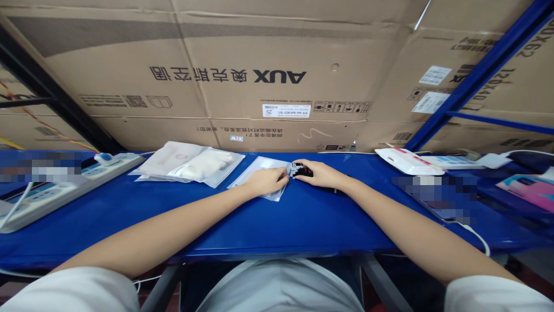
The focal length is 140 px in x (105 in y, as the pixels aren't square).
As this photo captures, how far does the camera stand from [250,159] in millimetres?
503

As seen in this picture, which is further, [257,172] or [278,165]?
[278,165]

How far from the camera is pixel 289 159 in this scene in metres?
0.60

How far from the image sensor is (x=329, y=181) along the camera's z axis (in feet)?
1.09

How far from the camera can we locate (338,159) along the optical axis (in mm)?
592

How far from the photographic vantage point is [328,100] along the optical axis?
1.312ft

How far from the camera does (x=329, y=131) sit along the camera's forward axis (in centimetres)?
48.8

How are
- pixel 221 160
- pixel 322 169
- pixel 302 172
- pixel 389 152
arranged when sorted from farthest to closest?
pixel 389 152
pixel 221 160
pixel 302 172
pixel 322 169

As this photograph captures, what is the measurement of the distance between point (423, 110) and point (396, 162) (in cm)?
24.2

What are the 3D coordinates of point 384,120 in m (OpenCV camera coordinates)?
(0.369, -0.163, 0.470)

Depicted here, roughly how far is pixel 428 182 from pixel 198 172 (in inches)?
31.61

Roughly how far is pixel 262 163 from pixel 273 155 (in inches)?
4.64

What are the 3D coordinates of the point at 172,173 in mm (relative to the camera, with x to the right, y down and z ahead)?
(-271, 59, 373)

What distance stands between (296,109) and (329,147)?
0.804 feet

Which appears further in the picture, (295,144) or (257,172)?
(295,144)

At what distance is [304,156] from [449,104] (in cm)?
50.7

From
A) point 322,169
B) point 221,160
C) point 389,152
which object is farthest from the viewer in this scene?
point 389,152

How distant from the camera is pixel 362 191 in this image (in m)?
0.30

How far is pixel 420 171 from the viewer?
423 millimetres

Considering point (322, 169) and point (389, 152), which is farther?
point (389, 152)

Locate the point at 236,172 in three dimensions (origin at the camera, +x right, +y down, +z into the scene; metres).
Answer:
(-0.123, 0.068, 0.432)

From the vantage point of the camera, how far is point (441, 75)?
0.38 meters

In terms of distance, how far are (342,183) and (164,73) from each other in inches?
22.21
